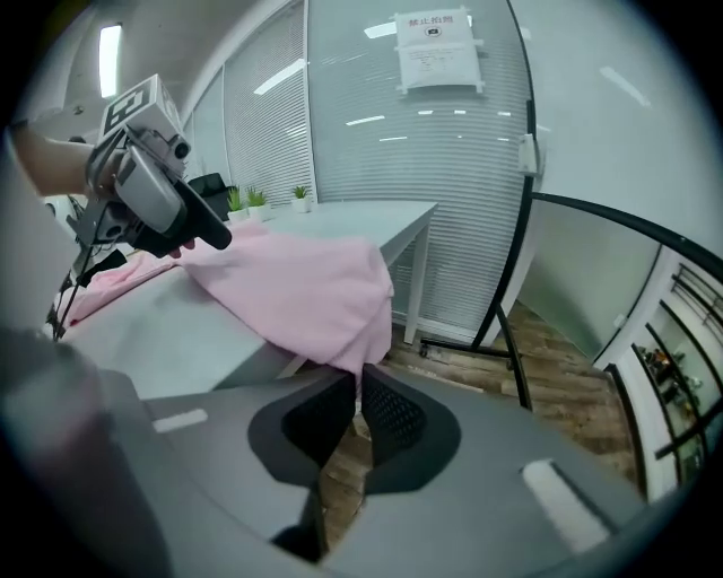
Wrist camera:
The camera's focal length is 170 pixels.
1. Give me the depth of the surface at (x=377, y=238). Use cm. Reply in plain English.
Along the camera's viewing axis, the surface at (x=377, y=238) is 20.4 cm out.
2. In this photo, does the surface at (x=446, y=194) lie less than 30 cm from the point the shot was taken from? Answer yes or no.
No
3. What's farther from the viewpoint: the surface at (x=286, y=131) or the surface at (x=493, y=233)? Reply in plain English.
Between the surface at (x=286, y=131) and the surface at (x=493, y=233), the one lying at greater depth is the surface at (x=286, y=131).
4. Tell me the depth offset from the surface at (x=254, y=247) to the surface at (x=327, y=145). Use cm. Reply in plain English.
From the camera, the surface at (x=327, y=145) is more distant than the surface at (x=254, y=247) by 56.2 cm.
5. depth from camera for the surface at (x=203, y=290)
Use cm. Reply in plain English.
In this image, the depth of the surface at (x=203, y=290) is roughly 13.1 cm.
